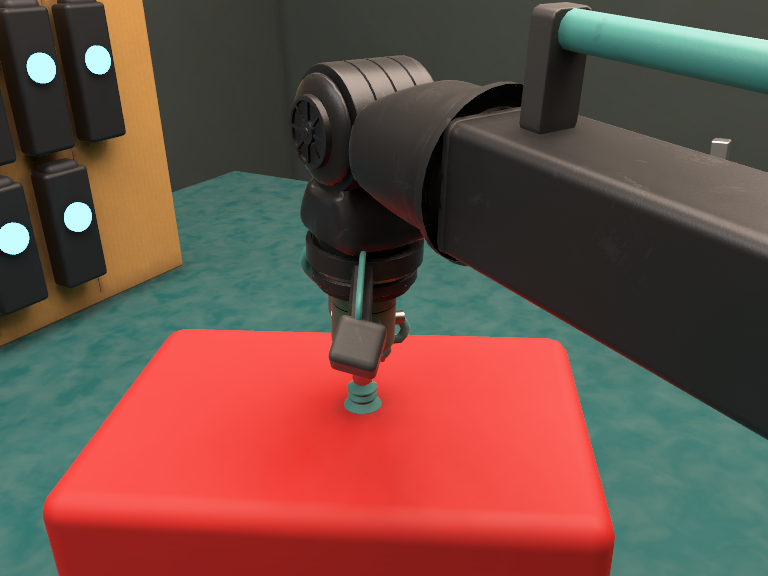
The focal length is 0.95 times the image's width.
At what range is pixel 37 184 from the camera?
3.898 feet

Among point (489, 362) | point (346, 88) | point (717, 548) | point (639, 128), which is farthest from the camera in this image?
point (639, 128)

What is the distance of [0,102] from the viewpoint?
1087mm

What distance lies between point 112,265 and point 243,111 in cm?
191.5

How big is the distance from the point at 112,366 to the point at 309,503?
0.839 meters

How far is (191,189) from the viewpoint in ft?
6.756

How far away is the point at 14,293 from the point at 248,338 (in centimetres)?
76.0

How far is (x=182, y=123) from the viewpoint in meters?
2.877

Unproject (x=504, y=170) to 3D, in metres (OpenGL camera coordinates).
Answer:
(0.045, 0.044, -0.277)

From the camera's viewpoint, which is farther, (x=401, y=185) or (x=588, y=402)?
(x=588, y=402)

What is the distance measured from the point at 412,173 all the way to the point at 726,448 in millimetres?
763

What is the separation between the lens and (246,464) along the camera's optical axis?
0.432m

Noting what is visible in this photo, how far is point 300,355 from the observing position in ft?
1.799

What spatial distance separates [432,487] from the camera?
41.0 centimetres

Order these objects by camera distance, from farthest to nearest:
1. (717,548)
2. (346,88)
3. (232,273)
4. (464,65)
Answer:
(464,65)
(232,273)
(717,548)
(346,88)

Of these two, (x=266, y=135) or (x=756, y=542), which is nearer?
(x=756, y=542)

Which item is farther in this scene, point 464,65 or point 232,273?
point 464,65

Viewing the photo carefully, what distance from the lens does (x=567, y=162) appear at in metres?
0.256

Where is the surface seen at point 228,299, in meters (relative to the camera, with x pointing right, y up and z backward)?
(-0.289, -0.021, -1.366)

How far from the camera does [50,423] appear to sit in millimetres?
1008

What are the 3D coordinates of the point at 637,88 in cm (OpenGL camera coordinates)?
(87.6, 68.9, -253.9)

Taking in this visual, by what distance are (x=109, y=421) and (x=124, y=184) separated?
0.979 meters

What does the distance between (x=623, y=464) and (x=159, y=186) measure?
1.000 meters
